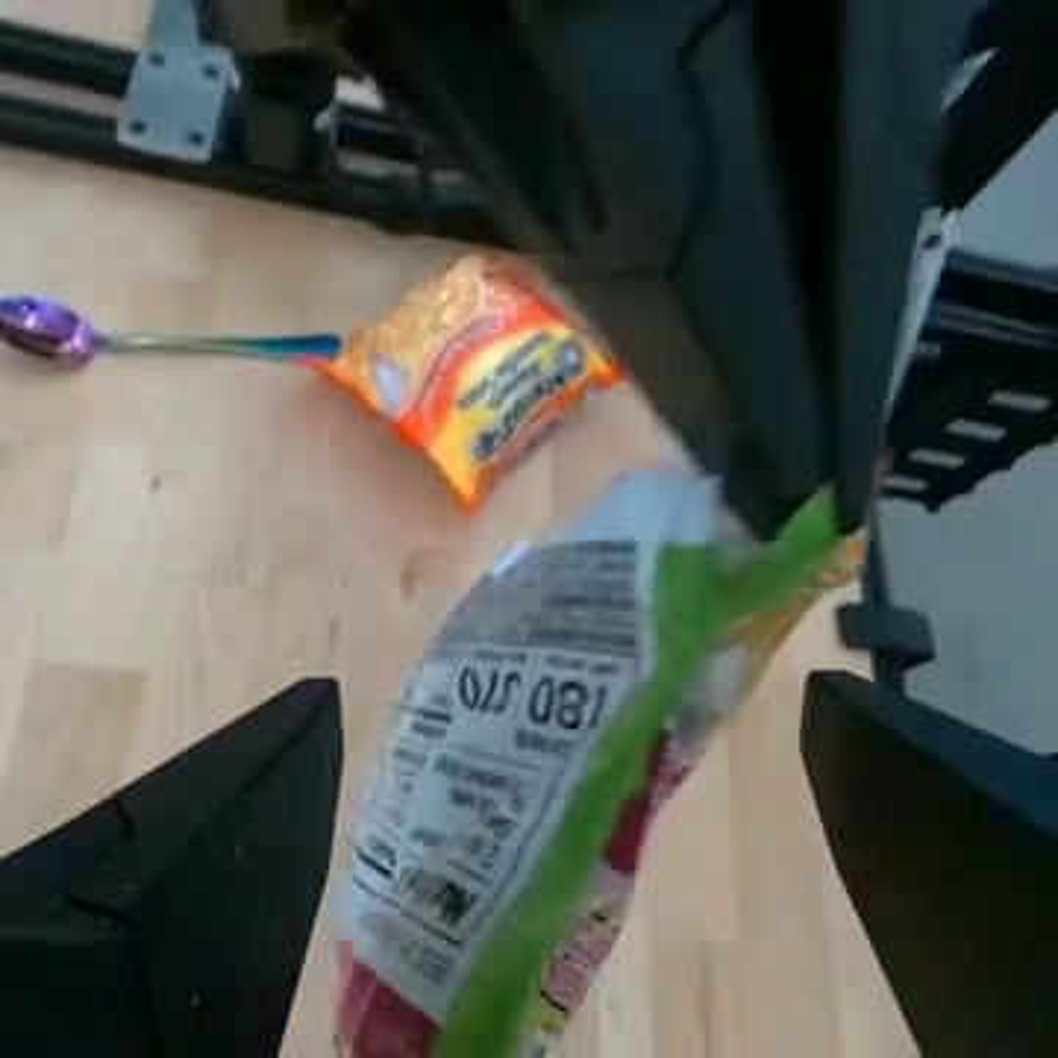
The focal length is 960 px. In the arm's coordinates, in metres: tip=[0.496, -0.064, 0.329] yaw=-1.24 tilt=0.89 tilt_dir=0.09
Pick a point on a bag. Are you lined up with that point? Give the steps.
Bag: at (530, 771)
Spot straight below the gripper: (566, 704)
Error right in the picture: about -0.002 m
Error up in the picture: about -0.007 m
Picture right, in the arm's axes = (cos(yaw), sin(yaw)) = (cos(-1.24), sin(-1.24)) = (0.325, -0.946)
Picture up, in the arm's axes = (-sin(yaw), cos(yaw)) = (0.946, 0.325)
Move = error right * picture right + error up * picture up = -0.002 * (0.325, -0.946) + (-0.007) * (0.946, 0.325) = (-0.007, 0.000) m
Target = tip + move = (0.496, -0.064) + (-0.007, 0.000) = (0.489, -0.064) m
Length of the move = sqrt((-0.007)^2 + 0.000^2) = 0.007 m
Lined up (within 0.02 m)? 0.007 < 0.02, so yes
